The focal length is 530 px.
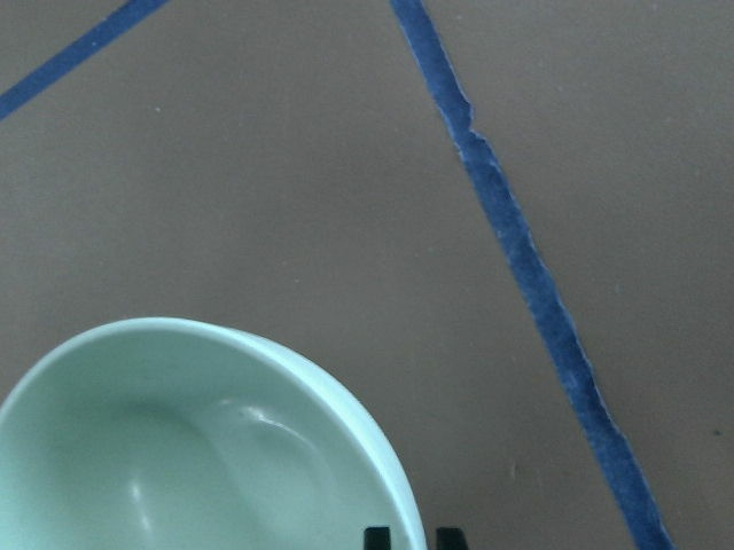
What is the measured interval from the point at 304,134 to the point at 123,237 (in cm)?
8.2

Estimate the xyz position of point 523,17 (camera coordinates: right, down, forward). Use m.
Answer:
(0.047, -0.077, 0.159)

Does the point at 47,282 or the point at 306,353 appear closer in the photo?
the point at 306,353

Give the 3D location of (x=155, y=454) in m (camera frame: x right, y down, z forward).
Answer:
(-0.071, 0.060, 0.176)

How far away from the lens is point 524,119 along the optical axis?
6.26 inches

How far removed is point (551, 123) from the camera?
15.7 centimetres

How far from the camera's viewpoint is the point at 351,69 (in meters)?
0.175

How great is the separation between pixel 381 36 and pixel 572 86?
63mm

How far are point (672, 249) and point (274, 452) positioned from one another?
135mm

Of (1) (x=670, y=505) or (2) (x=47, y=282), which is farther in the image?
(2) (x=47, y=282)

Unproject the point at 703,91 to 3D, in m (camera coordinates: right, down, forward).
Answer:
(0.092, -0.050, 0.145)

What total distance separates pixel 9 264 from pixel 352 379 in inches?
6.12

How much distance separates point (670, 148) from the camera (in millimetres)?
148

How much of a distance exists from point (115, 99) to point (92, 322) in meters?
0.087

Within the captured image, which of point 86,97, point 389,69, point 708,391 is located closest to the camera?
point 708,391

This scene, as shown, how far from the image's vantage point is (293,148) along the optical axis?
18.2 centimetres

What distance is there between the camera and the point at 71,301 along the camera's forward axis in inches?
8.25

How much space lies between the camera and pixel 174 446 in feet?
0.580

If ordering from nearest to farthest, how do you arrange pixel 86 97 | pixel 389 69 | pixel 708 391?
pixel 708 391 < pixel 389 69 < pixel 86 97

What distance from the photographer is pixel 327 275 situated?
177mm

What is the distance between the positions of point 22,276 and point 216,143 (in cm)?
10.3

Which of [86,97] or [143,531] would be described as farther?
[86,97]

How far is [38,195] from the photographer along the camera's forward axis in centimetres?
21.5
